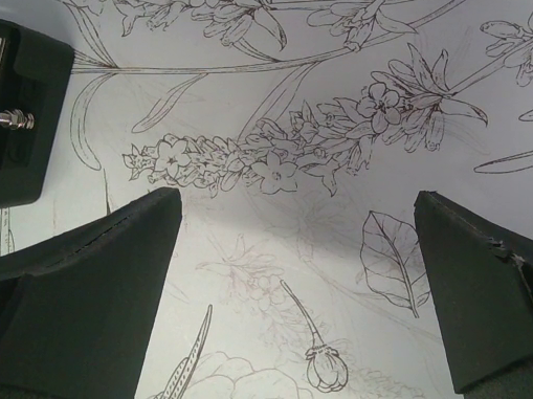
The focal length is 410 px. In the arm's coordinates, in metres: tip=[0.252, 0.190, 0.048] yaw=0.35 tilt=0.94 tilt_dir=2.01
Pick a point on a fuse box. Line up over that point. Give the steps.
Fuse box: at (7, 127)
Going straight down, the gripper lands at: (303, 194)
Gap right in the image ≈ -0.134 m
Gap up in the image ≈ 0.032 m
Image right, in the arm's axes = (cos(yaw), sin(yaw)) = (cos(0.35), sin(0.35)) = (0.939, 0.343)
Image up, in the arm's axes = (-sin(yaw), cos(yaw)) = (-0.343, 0.939)
Move = gap right · image right + gap up · image up = -0.134 · (0.939, 0.343) + 0.032 · (-0.343, 0.939) = (-0.137, -0.016) m
Target = tip + move = (0.252, 0.190) + (-0.137, -0.016) = (0.115, 0.174) m
Length of the move = √((-0.137)² + (-0.016)²) = 0.138 m
Lined up already (within 0.02 m)? 0.138 ≥ 0.02, so no
